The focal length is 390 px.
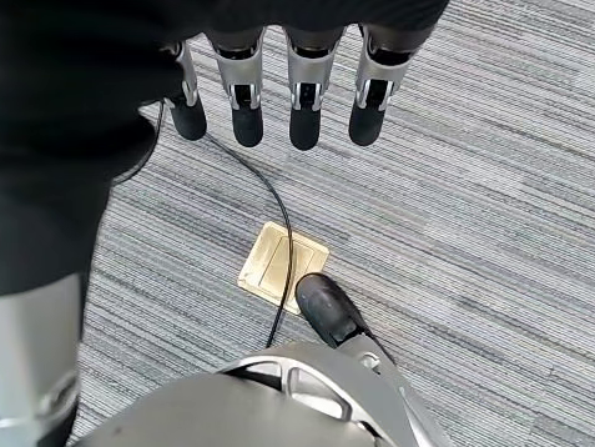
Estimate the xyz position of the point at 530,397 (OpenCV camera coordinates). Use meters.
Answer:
(0.335, 0.251, 0.587)

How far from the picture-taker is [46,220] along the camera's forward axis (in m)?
0.06

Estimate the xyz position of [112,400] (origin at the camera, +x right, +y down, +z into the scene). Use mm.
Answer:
(-277, 264, 588)

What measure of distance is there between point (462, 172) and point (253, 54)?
54.8cm

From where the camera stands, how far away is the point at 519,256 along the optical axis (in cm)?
61.1

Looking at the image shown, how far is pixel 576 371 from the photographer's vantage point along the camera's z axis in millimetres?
590

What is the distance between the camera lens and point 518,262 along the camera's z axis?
610 millimetres

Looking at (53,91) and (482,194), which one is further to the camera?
(482,194)

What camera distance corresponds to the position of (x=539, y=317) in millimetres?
600

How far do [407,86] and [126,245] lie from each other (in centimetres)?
52.2

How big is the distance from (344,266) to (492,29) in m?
0.45

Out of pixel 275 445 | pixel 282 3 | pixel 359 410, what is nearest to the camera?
pixel 282 3

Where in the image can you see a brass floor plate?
(268,265)

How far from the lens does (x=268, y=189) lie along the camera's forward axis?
0.63m

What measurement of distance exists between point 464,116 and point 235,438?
0.63m

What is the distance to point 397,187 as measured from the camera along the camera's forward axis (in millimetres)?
632

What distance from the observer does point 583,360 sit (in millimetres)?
591

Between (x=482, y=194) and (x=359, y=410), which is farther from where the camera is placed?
(x=482, y=194)
